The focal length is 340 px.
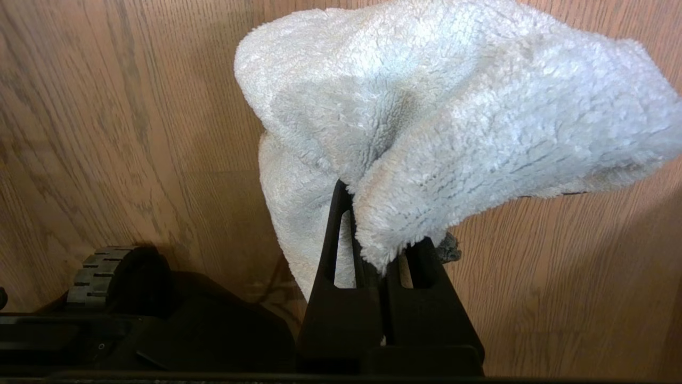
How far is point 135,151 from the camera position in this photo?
0.46 meters

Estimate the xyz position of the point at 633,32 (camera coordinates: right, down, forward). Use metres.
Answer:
(0.354, -0.194, 0.411)

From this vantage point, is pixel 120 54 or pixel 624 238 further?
pixel 624 238

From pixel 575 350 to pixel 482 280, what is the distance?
0.751ft

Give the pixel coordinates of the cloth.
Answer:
(453, 117)

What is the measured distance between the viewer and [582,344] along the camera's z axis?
1.913ft

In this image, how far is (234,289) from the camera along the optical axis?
55.2cm

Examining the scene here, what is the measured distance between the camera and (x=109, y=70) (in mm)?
420

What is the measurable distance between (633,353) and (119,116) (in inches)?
35.24

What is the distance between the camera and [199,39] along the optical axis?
1.329 ft

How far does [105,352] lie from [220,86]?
31.7cm

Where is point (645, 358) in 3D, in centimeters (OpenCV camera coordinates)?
(52.7, 28.9, 58.7)

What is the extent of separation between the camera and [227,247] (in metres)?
0.52

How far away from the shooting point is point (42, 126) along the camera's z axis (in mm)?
450

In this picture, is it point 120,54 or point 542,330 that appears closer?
point 120,54

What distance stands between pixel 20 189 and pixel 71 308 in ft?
0.72

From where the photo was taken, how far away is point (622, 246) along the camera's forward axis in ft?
1.66
